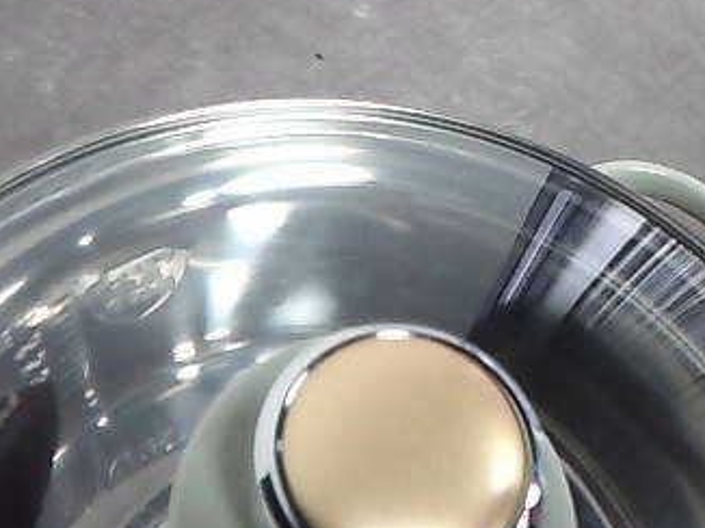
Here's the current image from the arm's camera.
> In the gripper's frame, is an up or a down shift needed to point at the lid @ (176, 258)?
Down
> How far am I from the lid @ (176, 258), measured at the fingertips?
Around 127 mm
